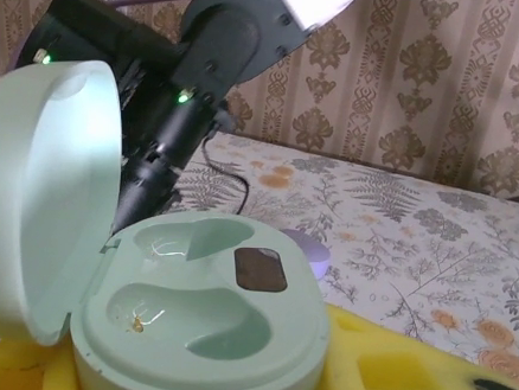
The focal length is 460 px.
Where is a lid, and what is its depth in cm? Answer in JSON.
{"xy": [37, 198], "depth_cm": 7.0}
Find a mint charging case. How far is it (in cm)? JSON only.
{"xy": [209, 346], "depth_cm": 6.9}
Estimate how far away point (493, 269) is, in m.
0.465
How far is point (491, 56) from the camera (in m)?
0.621
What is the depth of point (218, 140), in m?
0.748
